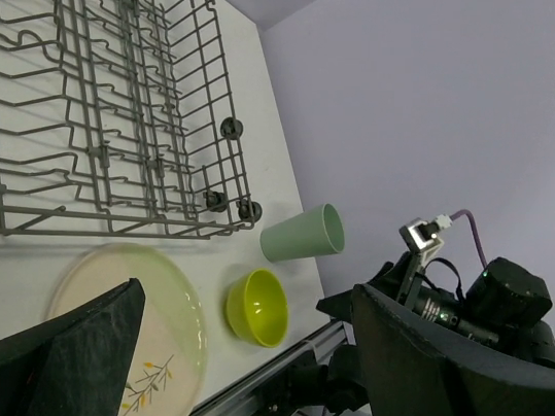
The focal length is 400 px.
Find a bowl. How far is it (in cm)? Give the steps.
Position in the image: (256, 303)
Opposite edges: (256, 270), (256, 344)
Size in pixels = 344 - 270 = 74 px
Physical size ~ 10.5 cm
Distance from the camera = focal length * physical size / size in pixels = 400 * 10.5 / 74 = 56.8 cm
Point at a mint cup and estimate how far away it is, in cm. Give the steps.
Position in the image: (314, 233)
Opposite edges: (260, 246), (342, 225)
Size in pixels = sqrt((342 - 260)**2 + (246 - 225)**2) = 85 px
Physical size ~ 14.6 cm
Distance from the camera = focal length * physical size / size in pixels = 400 * 14.6 / 85 = 68.7 cm
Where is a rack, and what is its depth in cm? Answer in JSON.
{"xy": [84, 120], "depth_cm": 44.2}
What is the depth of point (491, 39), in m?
0.74
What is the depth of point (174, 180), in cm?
54.8
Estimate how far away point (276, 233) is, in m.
0.69
